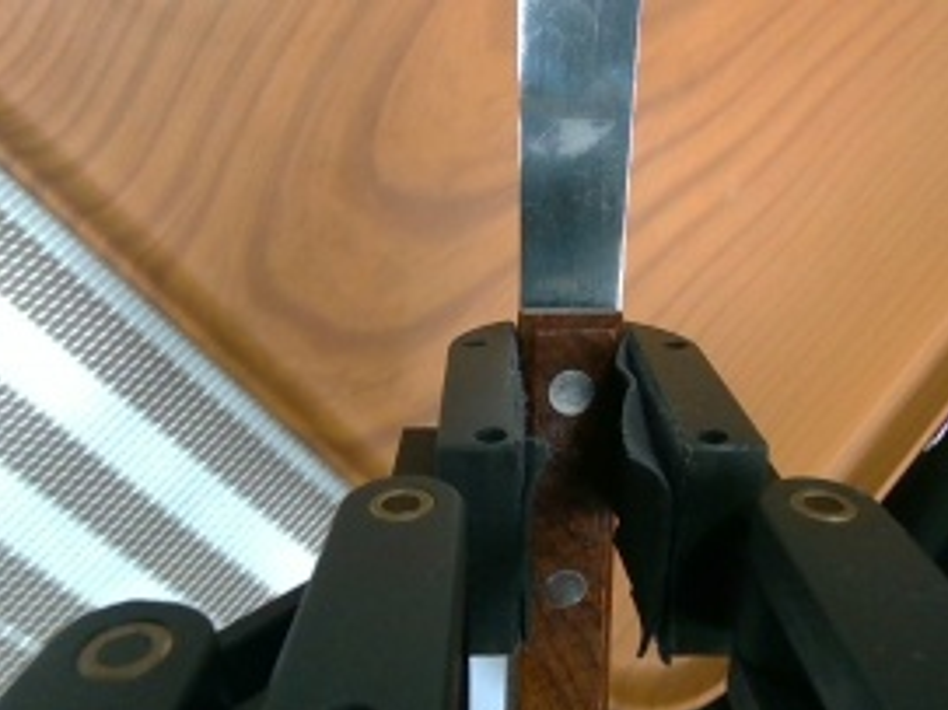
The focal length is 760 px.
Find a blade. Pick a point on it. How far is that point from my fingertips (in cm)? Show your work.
Where the fingertips would meet: pixel (582, 433), depth ≈ 11.2 cm
Blade: pixel (589, 183), depth ≈ 9.2 cm
Forward = object depth − fingertip depth = 9.2 − 11.2 = -2.0 cm
Right of the fingertips ≈ -0.1 cm
Down from the fingertips ≈ -3.1 cm
Distance = √(forward² + right² + down²) = √((-2.0)² + (-0.1)² + (-3.1)²) = 3.7 cm
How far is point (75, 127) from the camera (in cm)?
13.2
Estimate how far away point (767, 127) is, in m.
0.187
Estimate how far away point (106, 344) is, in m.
0.141
